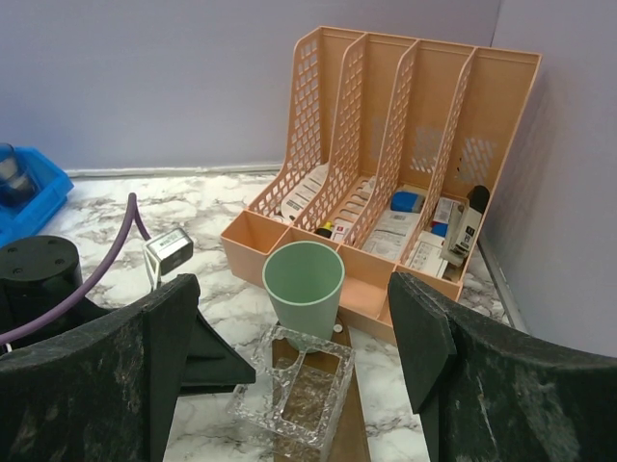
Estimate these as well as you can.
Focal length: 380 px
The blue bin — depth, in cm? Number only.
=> 64.6
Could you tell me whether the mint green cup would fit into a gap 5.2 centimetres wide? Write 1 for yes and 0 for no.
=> 0
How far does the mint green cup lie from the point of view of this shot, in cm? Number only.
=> 46.0
